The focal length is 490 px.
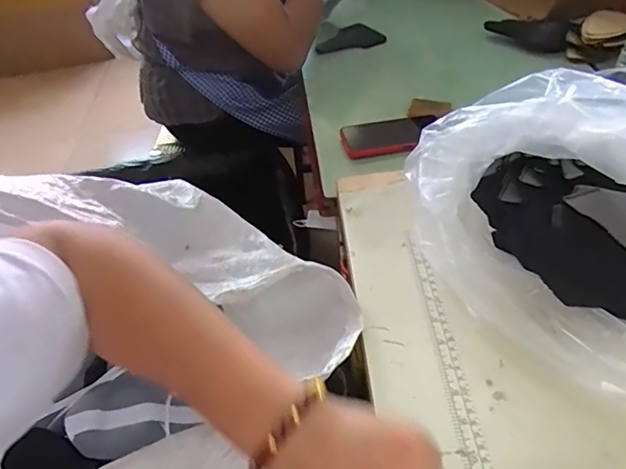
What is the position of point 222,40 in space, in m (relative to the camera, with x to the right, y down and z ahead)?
(-0.169, -0.363, 0.908)

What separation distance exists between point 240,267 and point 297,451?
1.018 ft

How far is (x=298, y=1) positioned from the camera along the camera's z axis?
0.925 m

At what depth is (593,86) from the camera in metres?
0.399

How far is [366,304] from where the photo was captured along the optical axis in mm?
496

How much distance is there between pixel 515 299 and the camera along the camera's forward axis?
451mm

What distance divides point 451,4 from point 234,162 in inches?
23.94

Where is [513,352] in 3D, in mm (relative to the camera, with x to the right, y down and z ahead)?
(183, 107, 443)

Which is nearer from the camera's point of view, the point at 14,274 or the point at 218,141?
the point at 14,274

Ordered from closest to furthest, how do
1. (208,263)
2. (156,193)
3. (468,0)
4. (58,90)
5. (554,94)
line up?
(554,94) < (208,263) < (156,193) < (468,0) < (58,90)

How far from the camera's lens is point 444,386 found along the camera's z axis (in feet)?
1.397

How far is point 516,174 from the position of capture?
19.90 inches

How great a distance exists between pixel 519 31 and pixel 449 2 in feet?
0.625

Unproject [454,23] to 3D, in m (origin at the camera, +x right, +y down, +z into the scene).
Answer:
(0.306, -0.458, 1.055)

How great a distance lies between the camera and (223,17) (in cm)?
83.8

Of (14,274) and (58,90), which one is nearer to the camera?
(14,274)

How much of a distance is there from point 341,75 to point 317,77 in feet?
0.154

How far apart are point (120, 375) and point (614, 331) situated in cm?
52.1

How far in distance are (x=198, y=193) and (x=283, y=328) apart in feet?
0.789

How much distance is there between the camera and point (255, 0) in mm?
853

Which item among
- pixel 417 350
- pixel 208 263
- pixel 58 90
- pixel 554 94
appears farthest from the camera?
pixel 58 90

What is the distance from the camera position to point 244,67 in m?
0.996

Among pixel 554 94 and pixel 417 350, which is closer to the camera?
pixel 554 94
